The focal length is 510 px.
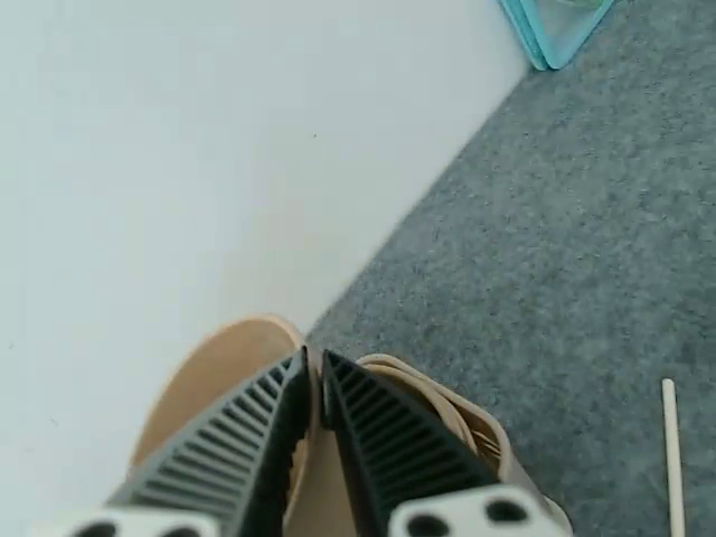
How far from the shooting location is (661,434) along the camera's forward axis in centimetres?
25.1

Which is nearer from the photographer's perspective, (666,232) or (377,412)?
(377,412)

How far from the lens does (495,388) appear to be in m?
0.285

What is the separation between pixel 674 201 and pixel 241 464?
30.2 centimetres

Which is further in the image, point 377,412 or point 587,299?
point 587,299

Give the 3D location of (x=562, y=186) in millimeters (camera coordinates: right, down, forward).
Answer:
(135, -50, 323)

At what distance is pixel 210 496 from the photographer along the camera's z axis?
0.264ft

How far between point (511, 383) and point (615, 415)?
0.052 m

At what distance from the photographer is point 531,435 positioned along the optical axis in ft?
0.880

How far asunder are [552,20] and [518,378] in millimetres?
306

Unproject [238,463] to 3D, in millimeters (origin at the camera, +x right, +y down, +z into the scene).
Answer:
(-19, 34, 87)

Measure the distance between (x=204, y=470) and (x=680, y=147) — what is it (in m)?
0.333

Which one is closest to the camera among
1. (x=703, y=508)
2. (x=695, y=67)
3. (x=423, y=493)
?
(x=423, y=493)

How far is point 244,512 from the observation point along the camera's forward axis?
3.06 inches

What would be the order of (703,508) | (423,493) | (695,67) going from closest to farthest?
(423,493), (703,508), (695,67)

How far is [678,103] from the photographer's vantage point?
31.9cm

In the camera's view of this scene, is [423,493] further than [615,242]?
No

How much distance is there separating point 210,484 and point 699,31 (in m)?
0.406

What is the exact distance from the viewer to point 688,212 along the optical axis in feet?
0.953

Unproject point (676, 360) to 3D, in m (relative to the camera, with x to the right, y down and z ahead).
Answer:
(0.168, 0.048, 0.261)

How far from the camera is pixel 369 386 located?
0.358ft

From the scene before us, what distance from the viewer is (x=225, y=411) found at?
3.95 inches

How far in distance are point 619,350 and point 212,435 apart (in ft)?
0.806
